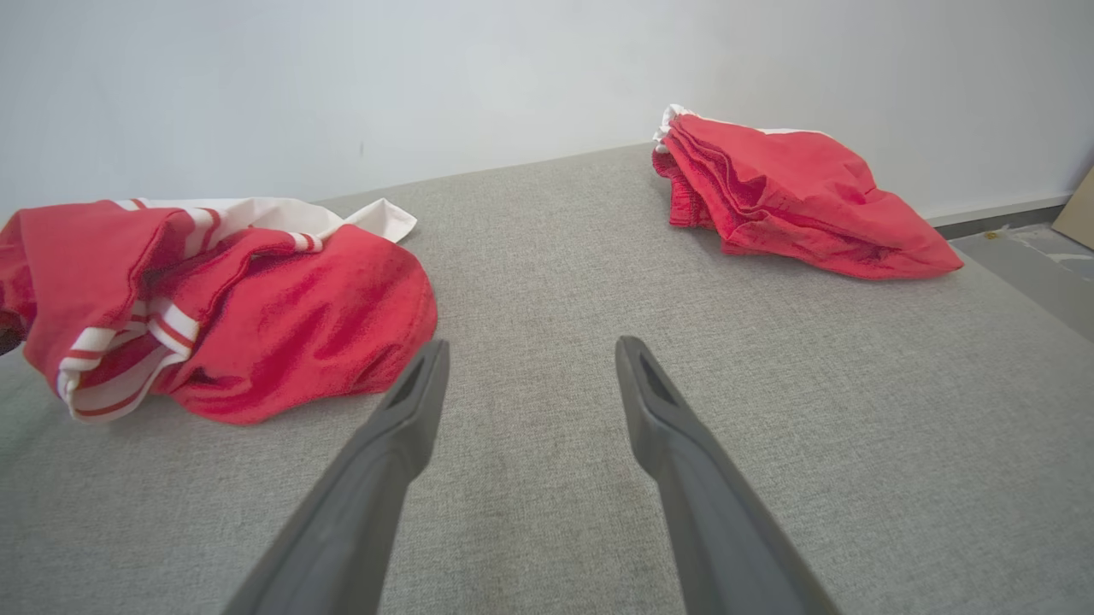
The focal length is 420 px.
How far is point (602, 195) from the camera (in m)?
0.335
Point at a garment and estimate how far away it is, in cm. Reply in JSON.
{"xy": [255, 317], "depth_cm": 18.4}
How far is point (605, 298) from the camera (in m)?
0.239
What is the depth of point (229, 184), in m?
0.542
